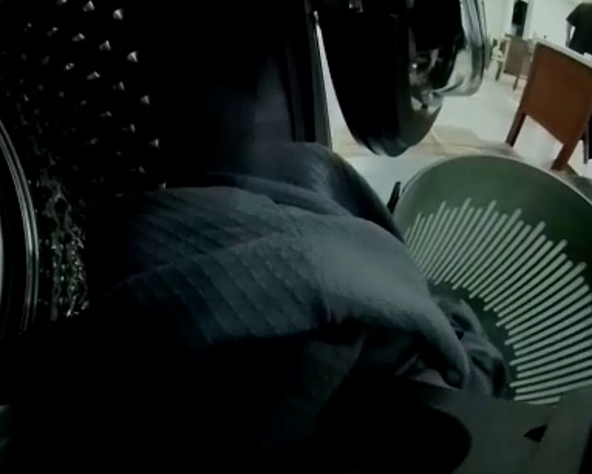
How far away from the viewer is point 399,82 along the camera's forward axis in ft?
0.636

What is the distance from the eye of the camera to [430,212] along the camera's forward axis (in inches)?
10.77

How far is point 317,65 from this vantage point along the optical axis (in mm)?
143

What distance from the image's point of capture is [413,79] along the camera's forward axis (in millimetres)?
199

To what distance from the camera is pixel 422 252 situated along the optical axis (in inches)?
13.30

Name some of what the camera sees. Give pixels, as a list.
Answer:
- cloth (268, 284)

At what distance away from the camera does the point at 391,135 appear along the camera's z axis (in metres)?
0.251

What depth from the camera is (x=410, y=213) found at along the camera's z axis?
242mm

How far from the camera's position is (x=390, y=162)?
74.4 centimetres
